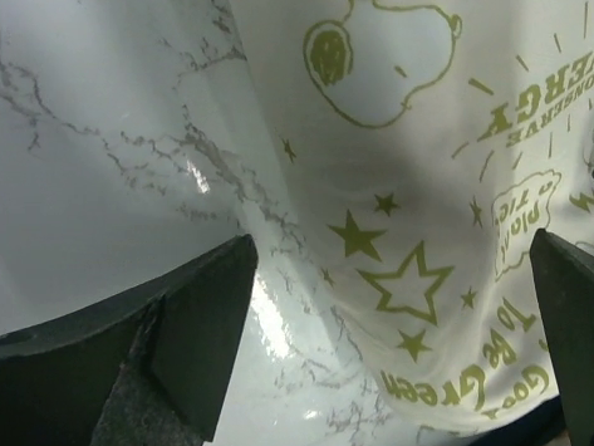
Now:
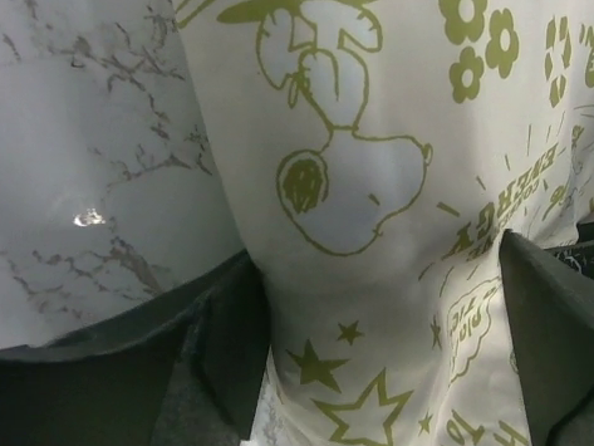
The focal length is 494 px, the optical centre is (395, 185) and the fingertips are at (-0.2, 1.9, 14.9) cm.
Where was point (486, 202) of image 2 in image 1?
[529, 84]
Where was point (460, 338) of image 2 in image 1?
[512, 231]
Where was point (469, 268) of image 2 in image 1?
[512, 154]
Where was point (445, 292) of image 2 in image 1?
[486, 177]
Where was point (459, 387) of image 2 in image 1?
[511, 279]
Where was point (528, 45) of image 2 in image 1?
out of view
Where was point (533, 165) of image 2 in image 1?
[593, 50]
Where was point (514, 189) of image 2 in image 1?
[567, 74]
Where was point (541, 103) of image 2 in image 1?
out of view
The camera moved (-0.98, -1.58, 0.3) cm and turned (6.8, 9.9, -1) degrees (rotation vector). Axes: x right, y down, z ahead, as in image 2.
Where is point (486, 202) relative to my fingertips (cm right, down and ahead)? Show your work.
Same point in image 1: (529, 84)
Lens distortion: small
Without the rotation = (529, 84) rotated by (-6.8, -9.9, 1) degrees = (440, 148)
Parallax in y = 148 - 202 = -54 px
Pixels from centre = 148 - 185 = -37 px
Depth = (focal length · move down - pixels from centre · move ahead) / parallax = (494 · (-1.58) - (-37) · 0.3) / (-54) = (-780.52 - (-11.1)) / (-54) = -769.42 / (-54) = 14.2 cm
Right of the camera = (x - centre x) · depth / focal length = (486 - 395) · 14.2 / 494 = 2.6 cm
Down from the camera = (y - centre y) · depth / focal length = (202 - 185) · 14.2 / 494 = 0.5 cm
From the fingertips = (right, down, depth) - fingertips = (2.6, 0.5, 14.2) - (-0.2, 1.9, 14.9) = (2.8, -1.4, -0.7) cm
Between the fingers? maybe
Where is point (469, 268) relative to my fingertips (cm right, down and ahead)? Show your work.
Same point in image 1: (512, 154)
Lens distortion: small
Without the rotation = (512, 154) rotated by (-6.8, -9.9, 1) degrees = (424, 214)
Parallax in y = 214 - 268 = -54 px
Pixels from centre = 214 - 185 = 29 px
Depth = (focal length · move down - pixels from centre · move ahead) / parallax = (494 · (-1.58) - 29 · 0.3) / (-54) = (-780.52 - 8.7) / (-54) = -789.22 / (-54) = 14.6 cm
Right of the camera = (x - centre x) · depth / focal length = (469 - 395) · 14.6 / 494 = 2.2 cm
Down from the camera = (y - centre y) · depth / focal length = (268 - 185) · 14.6 / 494 = 2.5 cm
From the fingertips = (right, down, depth) - fingertips = (2.2, 2.5, 14.6) - (-0.2, 1.9, 14.9) = (2.4, 0.6, -0.3) cm
Between the fingers? maybe
